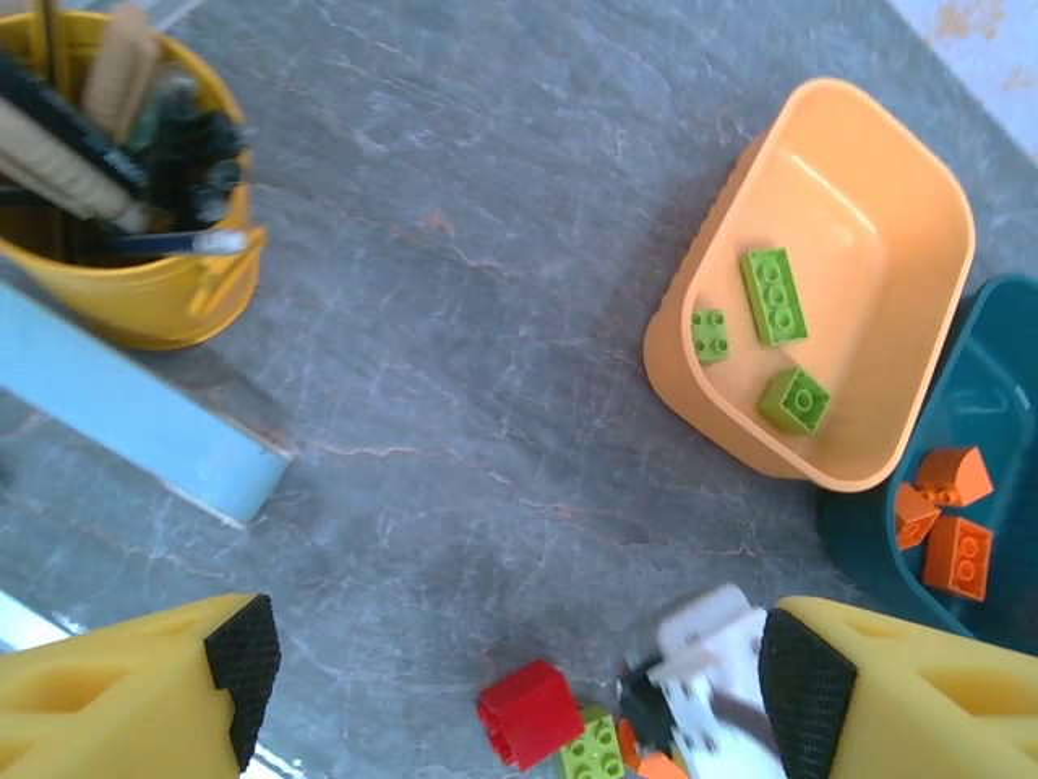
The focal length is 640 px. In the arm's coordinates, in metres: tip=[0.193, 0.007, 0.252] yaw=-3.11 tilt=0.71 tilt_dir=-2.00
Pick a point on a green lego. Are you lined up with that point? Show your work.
Green lego: pixel (766, 268)
Where the gripper would land if it went straight down: (350, 537)
Gap right in the image ≈ 0.261 m
Gap up in the image ≈ 0.168 m
Image right, in the arm's axes = (cos(yaw), sin(yaw)) = (cos(-3.11), sin(-3.11)) = (-1.000, -0.032)
Image up, in the arm's axes = (-sin(yaw), cos(yaw)) = (0.032, -1.000)
Move = gap right × image right + gap up × image up = 0.261 × (-1.000, -0.032) + 0.168 × (0.032, -1.000) = (-0.256, -0.176) m
Target = tip + move = (0.193, 0.007) + (-0.256, -0.176) = (-0.063, -0.169) m
Length of the move = √((-0.256)² + (-0.176)²) = 0.311 m
Lined up (within 0.02 m)? 0.311 ≥ 0.02, so no
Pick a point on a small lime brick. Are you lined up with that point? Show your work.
Small lime brick: pixel (795, 404)
Where the gripper would land if it went straight down: (350, 537)
Gap right in the image ≈ 0.265 m
Gap up in the image ≈ 0.075 m
Image right, in the arm's axes = (cos(yaw), sin(yaw)) = (cos(-3.11), sin(-3.11)) = (-1.000, -0.032)
Image up, in the arm's axes = (-sin(yaw), cos(yaw)) = (0.032, -1.000)
Move = gap right × image right + gap up × image up = 0.265 × (-1.000, -0.032) + 0.075 × (0.032, -1.000) = (-0.263, -0.083) m
Target = tip + move = (0.193, 0.007) + (-0.263, -0.083) = (-0.070, -0.076) m
Length of the move = √((-0.263)² + (-0.083)²) = 0.276 m
Lined up (within 0.02 m)? 0.276 ≥ 0.02, so no
